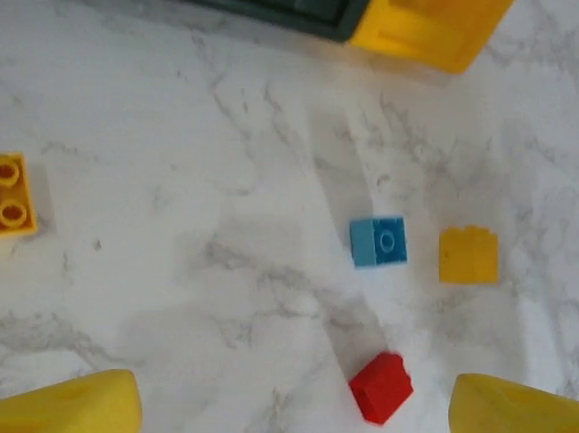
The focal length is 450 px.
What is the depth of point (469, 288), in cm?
37.9
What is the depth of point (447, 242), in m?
0.354
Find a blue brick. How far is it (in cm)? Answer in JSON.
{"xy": [377, 237], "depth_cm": 29.1}
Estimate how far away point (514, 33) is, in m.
0.453
